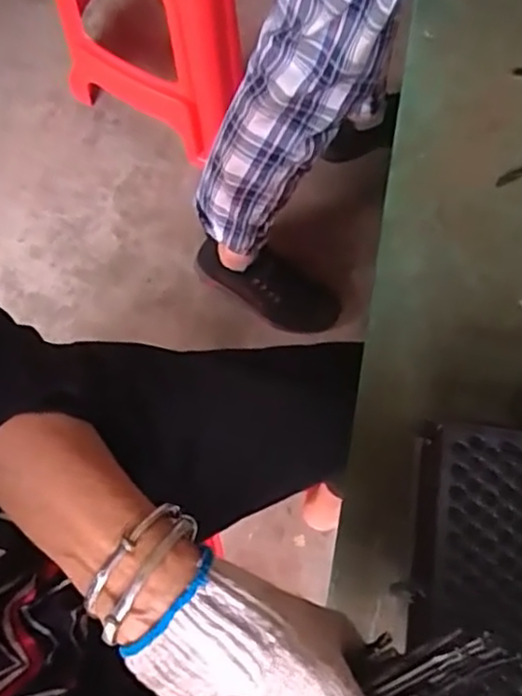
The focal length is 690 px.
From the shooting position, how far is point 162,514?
31.6 centimetres

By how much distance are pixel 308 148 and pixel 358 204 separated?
1.215ft

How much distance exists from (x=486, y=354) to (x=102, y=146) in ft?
3.310

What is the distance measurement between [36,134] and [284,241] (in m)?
0.547

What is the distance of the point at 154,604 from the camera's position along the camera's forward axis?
28.9cm

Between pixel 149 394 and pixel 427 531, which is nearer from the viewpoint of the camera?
pixel 427 531

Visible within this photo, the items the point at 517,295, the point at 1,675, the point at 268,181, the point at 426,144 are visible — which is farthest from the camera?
the point at 268,181

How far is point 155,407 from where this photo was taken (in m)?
0.548

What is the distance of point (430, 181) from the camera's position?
54.6 centimetres

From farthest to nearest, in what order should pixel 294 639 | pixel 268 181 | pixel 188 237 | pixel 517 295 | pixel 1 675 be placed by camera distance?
pixel 188 237
pixel 268 181
pixel 517 295
pixel 1 675
pixel 294 639

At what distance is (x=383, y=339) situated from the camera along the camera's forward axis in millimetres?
497

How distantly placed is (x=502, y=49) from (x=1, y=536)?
1.788 feet

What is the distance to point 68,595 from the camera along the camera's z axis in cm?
39.5

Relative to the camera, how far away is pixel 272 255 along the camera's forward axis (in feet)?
3.617

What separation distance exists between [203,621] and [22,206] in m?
1.153

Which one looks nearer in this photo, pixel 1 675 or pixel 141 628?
pixel 141 628

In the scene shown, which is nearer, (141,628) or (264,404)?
(141,628)

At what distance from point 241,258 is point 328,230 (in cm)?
21.2

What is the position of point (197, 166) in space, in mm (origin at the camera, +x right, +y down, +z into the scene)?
(-115, -333, 1265)

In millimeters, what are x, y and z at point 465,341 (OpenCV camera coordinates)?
(147, -4, 489)

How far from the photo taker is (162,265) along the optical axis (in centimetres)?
119.9

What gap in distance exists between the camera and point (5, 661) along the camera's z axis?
0.363m

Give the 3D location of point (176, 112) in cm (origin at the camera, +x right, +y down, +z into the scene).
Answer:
(-14.1, -40.1, 117.4)
